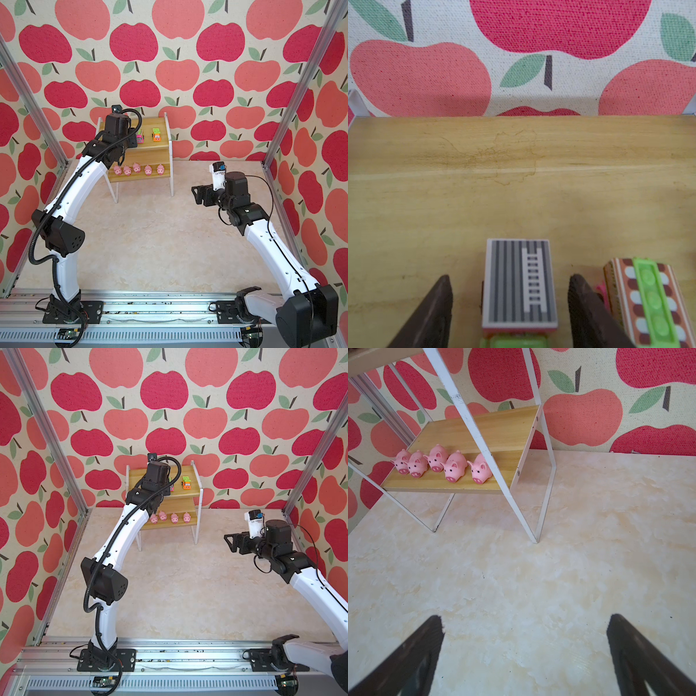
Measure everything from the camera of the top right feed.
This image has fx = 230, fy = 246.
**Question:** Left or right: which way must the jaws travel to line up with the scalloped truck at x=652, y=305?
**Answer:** right

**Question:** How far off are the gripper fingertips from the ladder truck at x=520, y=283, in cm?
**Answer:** ~1.1 centimetres

